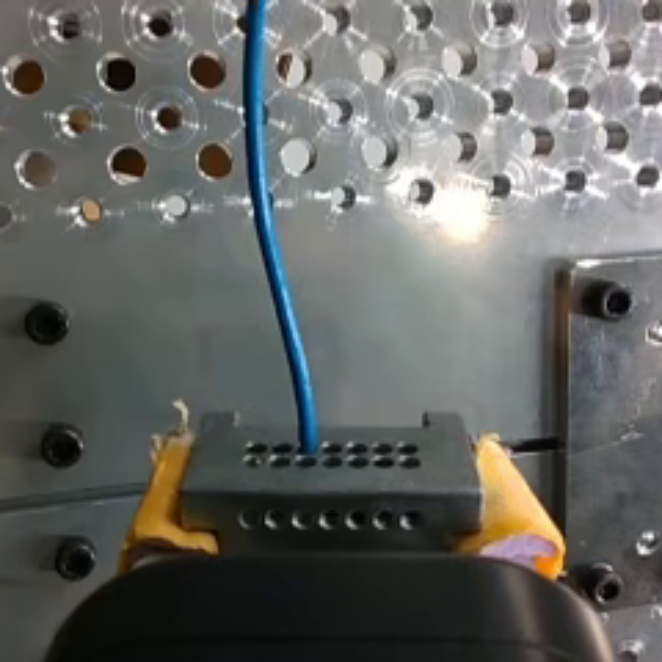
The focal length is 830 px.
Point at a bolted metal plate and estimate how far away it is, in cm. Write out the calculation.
Location: (649, 351)
Edges: (650, 257), (650, 599)
Size in pixels = 599 − 257 = 342 px
True size ≈ 9.8 cm
Distance from the camera = focal length × true size / size in pixels = 830 × 9.8 / 342 = 23.8 cm
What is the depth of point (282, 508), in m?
0.110
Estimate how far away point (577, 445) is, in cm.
22.3
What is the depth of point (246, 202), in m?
0.198
